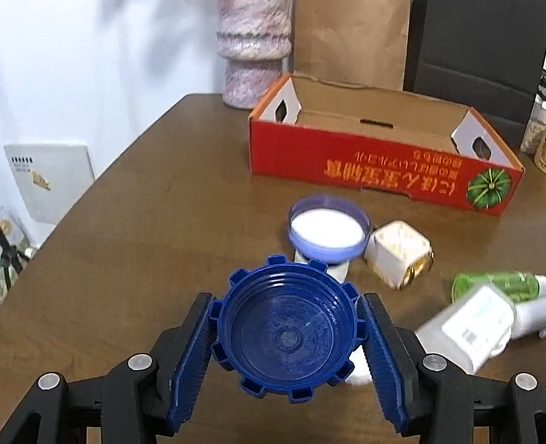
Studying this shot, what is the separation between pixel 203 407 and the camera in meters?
0.175

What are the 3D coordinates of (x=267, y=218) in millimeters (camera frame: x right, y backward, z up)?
(-5, -318, 3)

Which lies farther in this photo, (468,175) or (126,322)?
(468,175)

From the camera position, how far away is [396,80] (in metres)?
0.503

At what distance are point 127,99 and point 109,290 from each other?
23.42 inches

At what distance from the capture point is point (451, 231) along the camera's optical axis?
0.310 meters

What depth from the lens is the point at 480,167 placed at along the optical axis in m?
0.302

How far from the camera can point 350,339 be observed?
0.324 feet

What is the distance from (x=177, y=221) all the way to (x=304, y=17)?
424 millimetres

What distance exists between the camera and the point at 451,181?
0.323 m

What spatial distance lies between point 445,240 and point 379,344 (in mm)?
262

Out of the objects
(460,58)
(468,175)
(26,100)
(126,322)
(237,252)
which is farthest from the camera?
(26,100)

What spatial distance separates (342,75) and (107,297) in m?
0.497

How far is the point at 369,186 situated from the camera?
35.6 cm

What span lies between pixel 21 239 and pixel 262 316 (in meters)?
1.402

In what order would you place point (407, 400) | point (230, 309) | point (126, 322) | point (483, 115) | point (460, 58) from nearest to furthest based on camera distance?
point (407, 400), point (230, 309), point (126, 322), point (460, 58), point (483, 115)

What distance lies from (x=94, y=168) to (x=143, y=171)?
0.571 metres

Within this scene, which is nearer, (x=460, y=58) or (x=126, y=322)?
(x=126, y=322)

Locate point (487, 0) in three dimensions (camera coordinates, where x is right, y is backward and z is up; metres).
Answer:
(0.346, -0.350, 0.360)

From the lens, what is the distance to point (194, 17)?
54.6 cm

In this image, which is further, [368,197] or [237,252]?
[368,197]

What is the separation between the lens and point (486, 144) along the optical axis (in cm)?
38.6

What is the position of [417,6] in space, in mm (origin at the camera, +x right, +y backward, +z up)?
(240, -419, 363)
